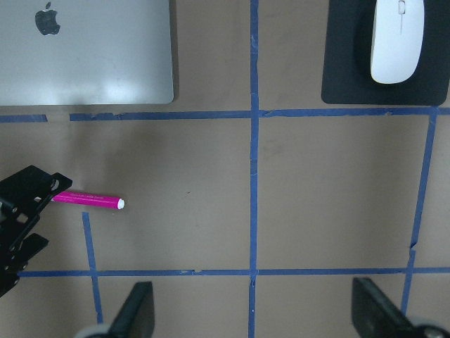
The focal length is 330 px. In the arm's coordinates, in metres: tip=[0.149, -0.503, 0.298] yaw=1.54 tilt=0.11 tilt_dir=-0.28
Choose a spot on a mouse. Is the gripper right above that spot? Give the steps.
Mouse: pixel (399, 19)
Where the gripper would land: (241, 167)
Offset right in the image ≈ 0.185 m
Offset up in the image ≈ 0.183 m
Image right, in the arm's axes = (cos(yaw), sin(yaw)) = (cos(1.54), sin(1.54)) = (0.031, 1.000)
Image up, in the arm's axes = (-sin(yaw), cos(yaw)) = (-1.000, 0.031)
Move = offset right * image right + offset up * image up = 0.185 * (0.031, 1.000) + 0.183 * (-1.000, 0.031) = (-0.177, 0.191) m
Target = tip + move = (0.149, -0.503) + (-0.177, 0.191) = (-0.028, -0.312) m
Distance to move = sqrt((-0.177)^2 + 0.191^2) = 0.260 m
Lined up (within 0.02 m)? 0.260 >= 0.02, so no
